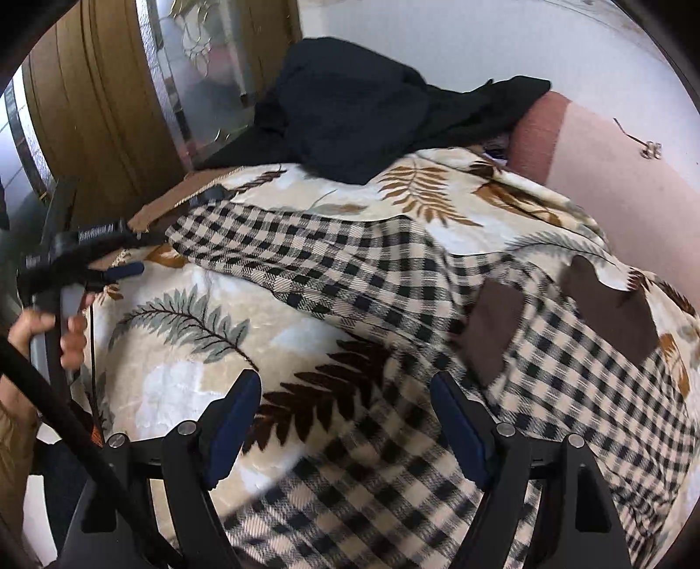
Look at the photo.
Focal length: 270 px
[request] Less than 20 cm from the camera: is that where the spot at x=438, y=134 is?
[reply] No.
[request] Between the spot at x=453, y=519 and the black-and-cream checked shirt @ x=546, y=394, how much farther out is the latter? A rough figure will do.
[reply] It's 4 cm farther away.
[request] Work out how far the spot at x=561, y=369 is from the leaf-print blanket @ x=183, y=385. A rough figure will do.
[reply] ~34 cm
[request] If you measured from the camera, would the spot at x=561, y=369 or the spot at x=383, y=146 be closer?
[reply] The spot at x=561, y=369 sits closer.
